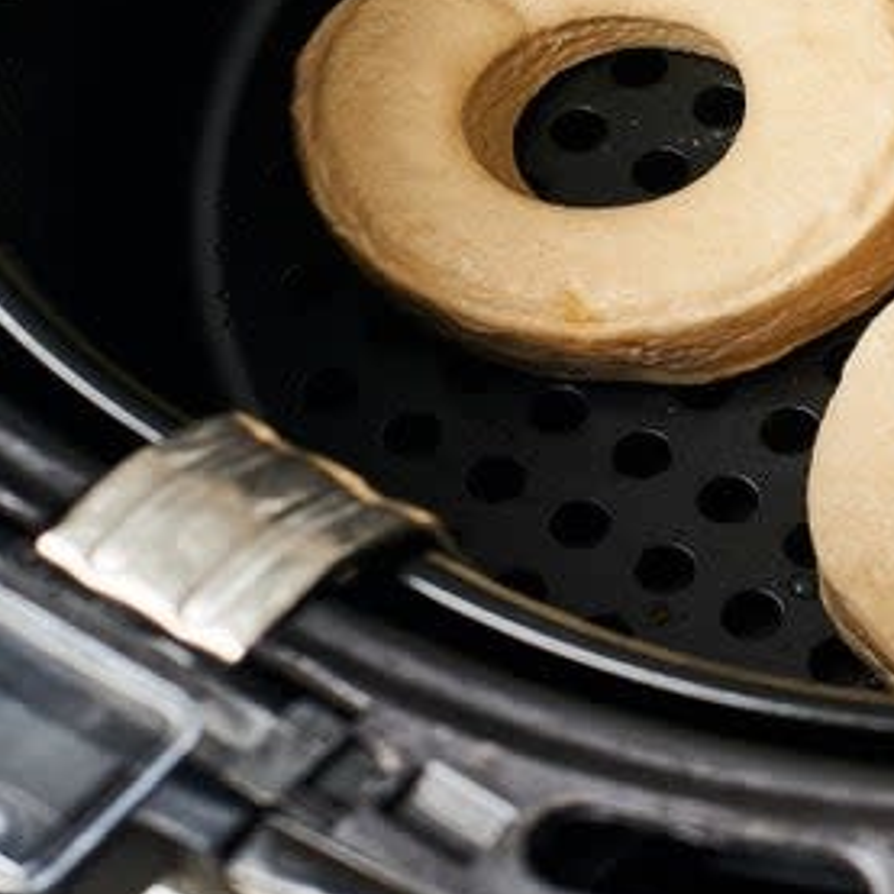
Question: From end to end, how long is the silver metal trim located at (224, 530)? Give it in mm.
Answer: 36mm

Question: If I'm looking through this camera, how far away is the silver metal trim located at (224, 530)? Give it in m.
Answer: 0.517m

